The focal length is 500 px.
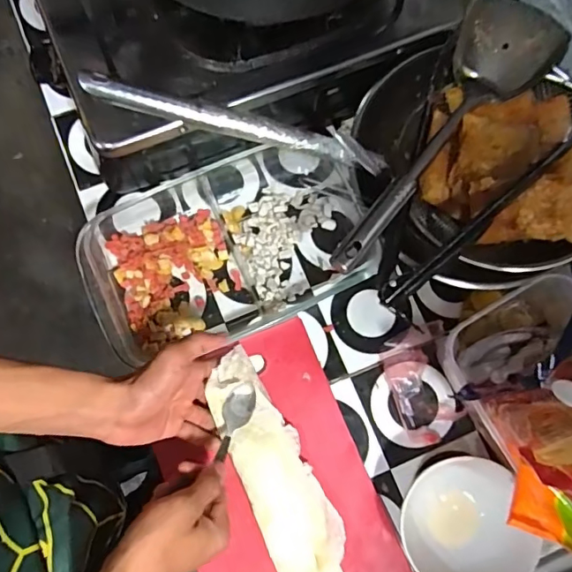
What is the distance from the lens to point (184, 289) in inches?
20.89

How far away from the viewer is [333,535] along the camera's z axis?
1.523ft

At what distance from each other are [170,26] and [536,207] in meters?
0.370

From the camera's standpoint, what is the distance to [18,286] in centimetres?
134.0

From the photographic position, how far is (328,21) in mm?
467

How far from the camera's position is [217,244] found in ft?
1.768

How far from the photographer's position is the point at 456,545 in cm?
44.2

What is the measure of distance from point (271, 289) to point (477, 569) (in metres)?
0.317

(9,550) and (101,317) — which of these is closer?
(9,550)

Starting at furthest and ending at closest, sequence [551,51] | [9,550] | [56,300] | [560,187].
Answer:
1. [56,300]
2. [551,51]
3. [560,187]
4. [9,550]

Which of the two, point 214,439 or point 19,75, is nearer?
point 214,439

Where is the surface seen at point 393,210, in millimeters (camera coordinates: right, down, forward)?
(94, -66, 436)

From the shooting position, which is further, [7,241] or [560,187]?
[7,241]

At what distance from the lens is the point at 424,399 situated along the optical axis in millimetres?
510

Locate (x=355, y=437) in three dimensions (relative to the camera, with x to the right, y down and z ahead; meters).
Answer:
(0.070, 0.154, 0.505)

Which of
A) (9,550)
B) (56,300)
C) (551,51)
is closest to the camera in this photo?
(9,550)

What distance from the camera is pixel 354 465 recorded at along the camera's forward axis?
492 millimetres

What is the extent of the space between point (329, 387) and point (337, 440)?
0.053 metres

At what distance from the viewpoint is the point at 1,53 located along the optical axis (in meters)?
1.404

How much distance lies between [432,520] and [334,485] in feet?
0.309

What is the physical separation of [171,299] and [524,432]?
350 millimetres

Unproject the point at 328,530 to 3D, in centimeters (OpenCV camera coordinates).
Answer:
(4.0, 23.0, 46.5)

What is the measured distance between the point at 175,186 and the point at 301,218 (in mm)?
137
